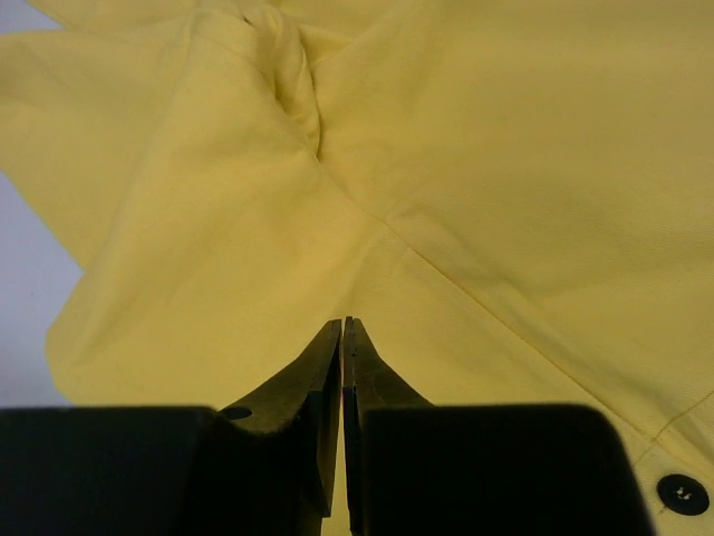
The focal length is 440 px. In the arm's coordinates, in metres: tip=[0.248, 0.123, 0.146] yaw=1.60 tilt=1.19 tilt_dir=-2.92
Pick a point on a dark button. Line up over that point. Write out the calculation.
Dark button: at (681, 493)
Where the gripper would land: (436, 354)
Error right in the image ≈ 0.104 m
Error up in the image ≈ -0.064 m
Image right, in the arm's axes = (cos(yaw), sin(yaw)) = (cos(1.60), sin(1.60)) = (-0.029, 1.000)
Image up, in the arm's axes = (-sin(yaw), cos(yaw)) = (-1.000, -0.029)
Move = error right × image right + error up × image up = 0.104 × (-0.029, 1.000) + (-0.064) × (-1.000, -0.029) = (0.061, 0.106) m
Goal = tip + move = (0.248, 0.123) + (0.061, 0.106) = (0.309, 0.229) m
Distance to move = √(0.061² + 0.106²) = 0.122 m
Already lined up (within 0.02 m)? 0.122 ≥ 0.02, so no
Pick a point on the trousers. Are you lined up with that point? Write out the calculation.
Trousers: at (480, 134)
Where the gripper would land: (436, 354)
Error right in the image ≈ 0.036 m
Error up in the image ≈ 0.126 m
Image right, in the arm's axes = (cos(yaw), sin(yaw)) = (cos(1.60), sin(1.60)) = (-0.029, 1.000)
Image up, in the arm's axes = (-sin(yaw), cos(yaw)) = (-1.000, -0.029)
Move = error right × image right + error up × image up = 0.036 × (-0.029, 1.000) + 0.126 × (-1.000, -0.029) = (-0.127, 0.032) m
Goal = tip + move = (0.248, 0.123) + (-0.127, 0.032) = (0.121, 0.155) m
Distance to move = √((-0.127)² + 0.032²) = 0.131 m
Lined up (within 0.02 m)? 0.131 ≥ 0.02, so no
